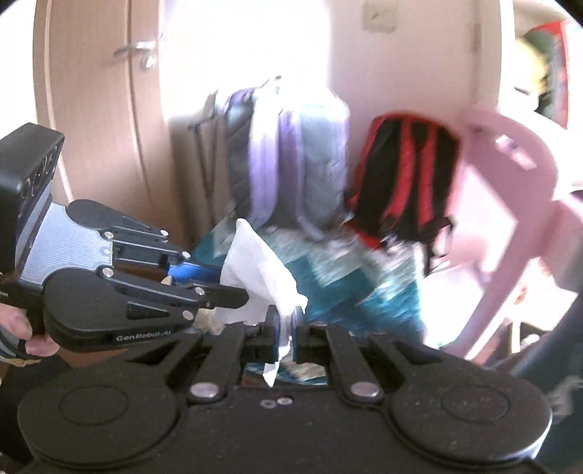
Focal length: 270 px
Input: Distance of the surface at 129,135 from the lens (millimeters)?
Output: roughly 848mm
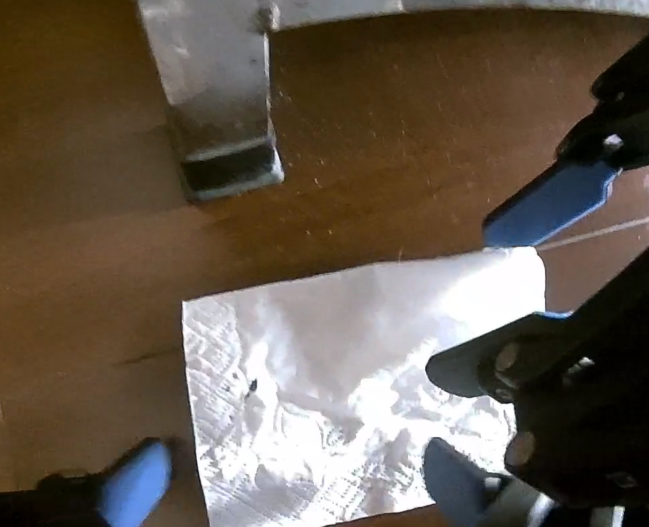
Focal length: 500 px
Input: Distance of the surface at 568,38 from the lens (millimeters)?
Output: roughly 232mm
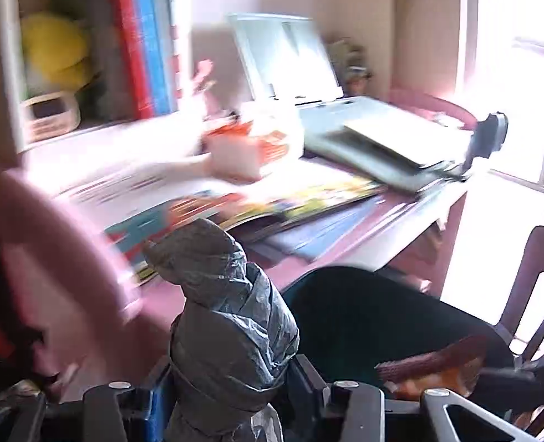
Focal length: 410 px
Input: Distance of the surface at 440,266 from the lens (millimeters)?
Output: roughly 1356mm
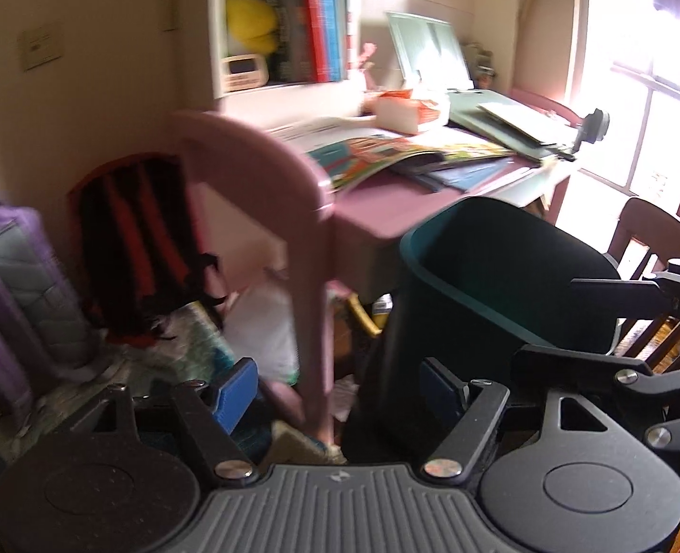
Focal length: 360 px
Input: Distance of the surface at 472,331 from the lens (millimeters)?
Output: roughly 273mm
